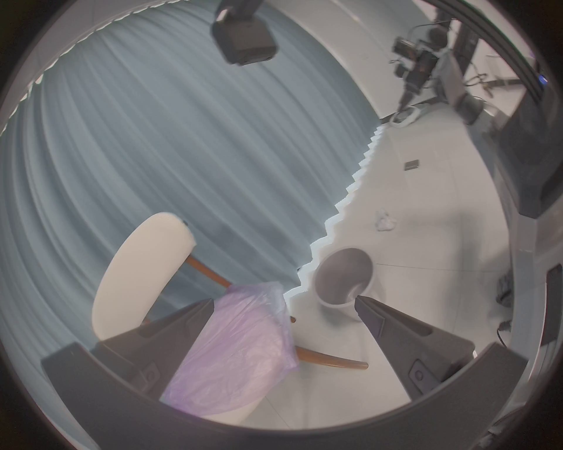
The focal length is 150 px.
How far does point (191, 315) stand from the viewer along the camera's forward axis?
0.202 ft

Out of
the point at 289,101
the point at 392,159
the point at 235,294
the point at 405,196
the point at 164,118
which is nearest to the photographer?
the point at 235,294

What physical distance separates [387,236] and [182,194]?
100.0cm

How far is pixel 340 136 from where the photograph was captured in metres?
1.18

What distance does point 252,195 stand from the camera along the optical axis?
712mm

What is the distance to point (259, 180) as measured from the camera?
0.82 meters

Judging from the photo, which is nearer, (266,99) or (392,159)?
(266,99)

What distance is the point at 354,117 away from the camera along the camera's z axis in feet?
4.38

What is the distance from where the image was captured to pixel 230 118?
0.66 metres

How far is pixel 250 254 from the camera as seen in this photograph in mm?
738

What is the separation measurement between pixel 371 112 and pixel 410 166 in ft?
4.55

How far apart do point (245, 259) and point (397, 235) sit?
30.66 inches

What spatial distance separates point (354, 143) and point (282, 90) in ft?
2.79

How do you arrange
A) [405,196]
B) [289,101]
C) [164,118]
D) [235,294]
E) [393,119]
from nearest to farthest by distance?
[235,294]
[164,118]
[405,196]
[289,101]
[393,119]

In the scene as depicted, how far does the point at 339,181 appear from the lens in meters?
1.10

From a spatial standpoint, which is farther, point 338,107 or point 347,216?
point 338,107

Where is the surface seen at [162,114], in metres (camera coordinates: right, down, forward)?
(-0.577, -0.539, 0.509)

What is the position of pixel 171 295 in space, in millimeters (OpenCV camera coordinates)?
(-446, 283, 499)

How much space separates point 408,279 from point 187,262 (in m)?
0.83

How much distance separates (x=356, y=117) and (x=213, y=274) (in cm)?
193.7

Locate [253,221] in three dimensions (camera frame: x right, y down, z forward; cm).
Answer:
(-14.3, -2.4, 79.2)

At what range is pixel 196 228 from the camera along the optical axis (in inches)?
25.91
